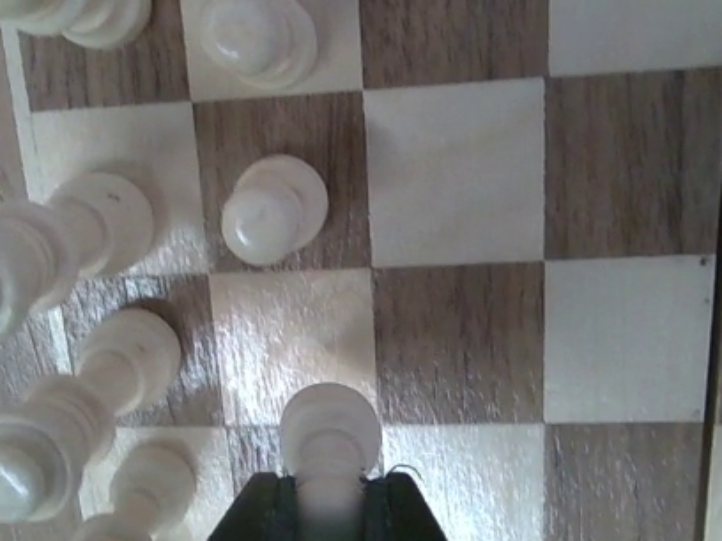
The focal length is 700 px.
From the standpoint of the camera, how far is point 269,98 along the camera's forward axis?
0.384ft

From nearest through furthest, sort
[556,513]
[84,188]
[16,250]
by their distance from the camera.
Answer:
1. [16,250]
2. [84,188]
3. [556,513]

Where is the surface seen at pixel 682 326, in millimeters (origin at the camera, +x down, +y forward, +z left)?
(10, 123, -56)

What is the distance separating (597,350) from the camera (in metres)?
0.125

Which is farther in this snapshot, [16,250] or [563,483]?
[563,483]

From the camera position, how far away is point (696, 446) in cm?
12.8

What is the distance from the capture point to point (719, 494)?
0.130m

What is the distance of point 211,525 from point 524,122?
98 millimetres

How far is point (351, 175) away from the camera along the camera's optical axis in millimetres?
120

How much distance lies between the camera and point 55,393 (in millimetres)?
97

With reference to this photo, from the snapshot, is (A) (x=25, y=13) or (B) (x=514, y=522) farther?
(B) (x=514, y=522)

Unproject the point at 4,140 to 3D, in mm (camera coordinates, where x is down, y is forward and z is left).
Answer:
(-24, 122, 65)

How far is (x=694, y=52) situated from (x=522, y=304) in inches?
1.92

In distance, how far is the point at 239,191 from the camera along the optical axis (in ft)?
0.318

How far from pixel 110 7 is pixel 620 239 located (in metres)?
0.091

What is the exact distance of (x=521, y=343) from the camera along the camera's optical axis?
0.125 metres

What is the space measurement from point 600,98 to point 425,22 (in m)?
0.031

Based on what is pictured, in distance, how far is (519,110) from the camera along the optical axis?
115 mm

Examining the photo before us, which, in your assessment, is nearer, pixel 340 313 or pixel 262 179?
pixel 262 179

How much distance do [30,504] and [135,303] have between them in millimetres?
50

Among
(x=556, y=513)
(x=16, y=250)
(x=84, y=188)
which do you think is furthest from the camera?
(x=556, y=513)

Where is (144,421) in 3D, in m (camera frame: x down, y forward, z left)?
(0.030, 0.134, 0.043)

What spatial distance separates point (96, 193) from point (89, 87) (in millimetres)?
21
